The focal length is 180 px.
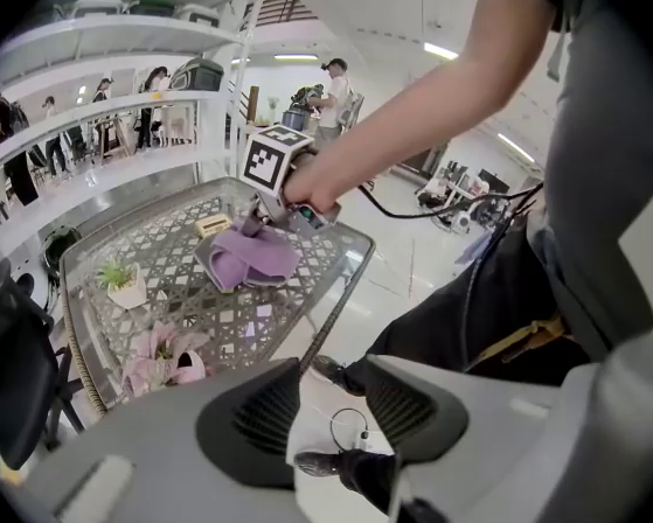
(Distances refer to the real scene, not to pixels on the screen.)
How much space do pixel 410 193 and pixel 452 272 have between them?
3.022 metres

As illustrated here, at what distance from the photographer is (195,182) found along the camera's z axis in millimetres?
1521

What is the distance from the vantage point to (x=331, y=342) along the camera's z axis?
0.925 metres

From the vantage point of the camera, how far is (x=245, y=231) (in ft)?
0.967

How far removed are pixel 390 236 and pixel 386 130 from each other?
2.031m

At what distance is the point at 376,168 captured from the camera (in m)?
0.198

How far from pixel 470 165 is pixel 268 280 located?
236.40 inches

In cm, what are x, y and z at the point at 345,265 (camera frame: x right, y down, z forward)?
(4.2, 0.9, 39.2)

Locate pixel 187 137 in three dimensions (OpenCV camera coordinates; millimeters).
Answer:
(-2814, -2606, 2612)

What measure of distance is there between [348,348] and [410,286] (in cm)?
85.7

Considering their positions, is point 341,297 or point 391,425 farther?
point 341,297

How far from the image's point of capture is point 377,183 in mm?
3925

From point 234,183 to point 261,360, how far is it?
62.8 cm

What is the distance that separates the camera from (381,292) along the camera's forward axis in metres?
1.320

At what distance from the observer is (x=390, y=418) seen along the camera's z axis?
0.076 meters

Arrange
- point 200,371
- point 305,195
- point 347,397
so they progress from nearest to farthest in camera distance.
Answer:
point 200,371 → point 305,195 → point 347,397

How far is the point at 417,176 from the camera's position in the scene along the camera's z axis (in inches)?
198.79

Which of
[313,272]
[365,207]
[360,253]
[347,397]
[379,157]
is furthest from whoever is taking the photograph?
[365,207]

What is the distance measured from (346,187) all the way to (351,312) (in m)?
1.001

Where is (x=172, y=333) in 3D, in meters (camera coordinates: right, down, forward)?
(-0.155, 0.070, 0.133)

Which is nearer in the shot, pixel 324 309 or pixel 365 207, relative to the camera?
pixel 324 309

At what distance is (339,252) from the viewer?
16.59 inches

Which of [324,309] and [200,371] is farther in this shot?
[324,309]
